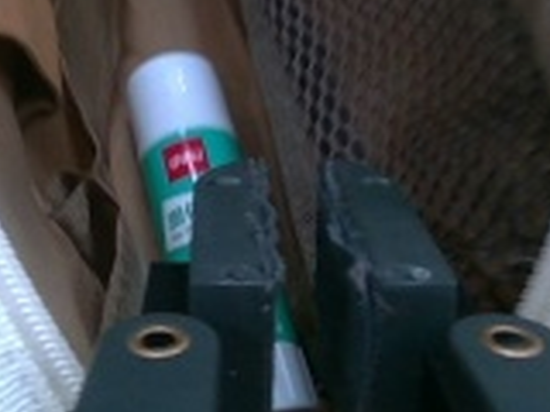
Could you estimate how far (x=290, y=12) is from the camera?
158mm

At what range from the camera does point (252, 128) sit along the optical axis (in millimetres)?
201

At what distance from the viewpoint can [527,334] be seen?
0.076 meters

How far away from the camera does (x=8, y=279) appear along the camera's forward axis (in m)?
0.076

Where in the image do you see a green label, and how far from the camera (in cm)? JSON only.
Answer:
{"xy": [183, 145], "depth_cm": 17.9}

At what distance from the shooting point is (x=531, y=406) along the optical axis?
6.3 cm

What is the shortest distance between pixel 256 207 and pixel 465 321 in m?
0.029

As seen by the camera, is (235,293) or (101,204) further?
(101,204)

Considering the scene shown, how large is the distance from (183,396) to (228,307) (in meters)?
0.014

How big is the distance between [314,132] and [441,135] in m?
0.036

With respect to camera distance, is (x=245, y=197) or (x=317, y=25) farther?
(x=317, y=25)

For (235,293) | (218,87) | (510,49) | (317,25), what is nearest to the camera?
(235,293)

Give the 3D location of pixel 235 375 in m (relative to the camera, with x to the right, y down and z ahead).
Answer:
(-0.004, 0.017, 0.077)

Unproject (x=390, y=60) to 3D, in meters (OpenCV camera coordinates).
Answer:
(0.021, -0.027, 0.137)

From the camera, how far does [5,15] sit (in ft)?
0.347

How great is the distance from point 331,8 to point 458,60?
0.120 ft

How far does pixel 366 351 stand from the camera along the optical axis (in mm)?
77

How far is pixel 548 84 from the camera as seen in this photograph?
0.314ft
